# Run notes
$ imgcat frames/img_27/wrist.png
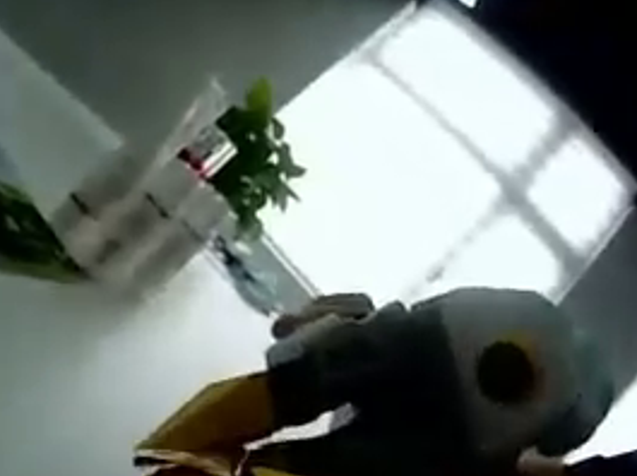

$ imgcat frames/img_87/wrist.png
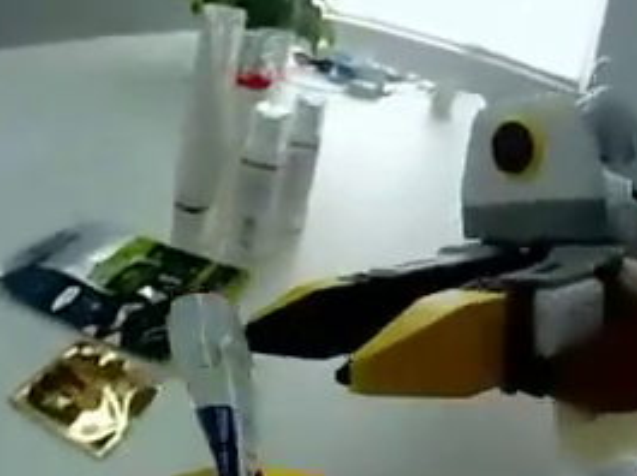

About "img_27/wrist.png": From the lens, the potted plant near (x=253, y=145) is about 1.1 meters away.
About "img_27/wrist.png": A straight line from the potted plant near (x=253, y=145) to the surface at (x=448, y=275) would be 1.6 meters long.
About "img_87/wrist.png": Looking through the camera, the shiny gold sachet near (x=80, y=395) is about 0.2 meters away.
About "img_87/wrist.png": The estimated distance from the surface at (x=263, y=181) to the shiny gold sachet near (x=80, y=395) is 0.2 meters.
